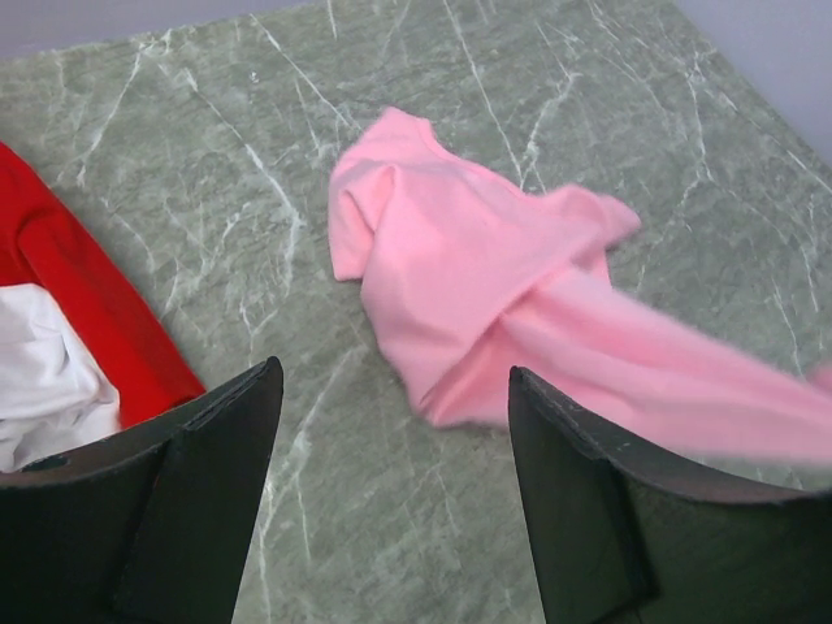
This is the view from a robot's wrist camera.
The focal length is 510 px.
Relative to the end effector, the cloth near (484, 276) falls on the right.
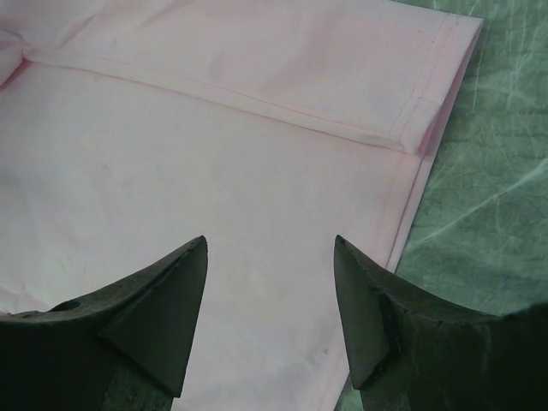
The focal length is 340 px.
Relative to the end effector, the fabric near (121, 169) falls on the left.
